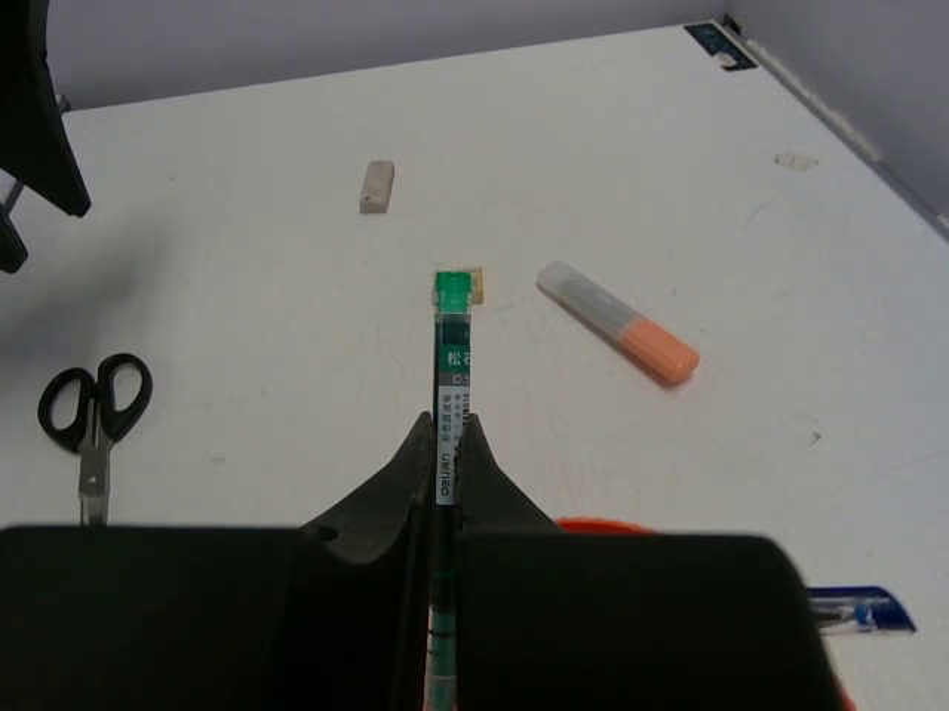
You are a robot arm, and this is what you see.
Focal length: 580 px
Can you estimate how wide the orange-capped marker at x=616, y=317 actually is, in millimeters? about 24 millimeters
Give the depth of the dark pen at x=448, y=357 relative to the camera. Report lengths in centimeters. about 14.2 centimeters
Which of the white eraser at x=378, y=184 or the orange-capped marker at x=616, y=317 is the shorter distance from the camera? the orange-capped marker
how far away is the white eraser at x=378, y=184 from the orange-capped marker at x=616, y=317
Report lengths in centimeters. about 22.5 centimeters
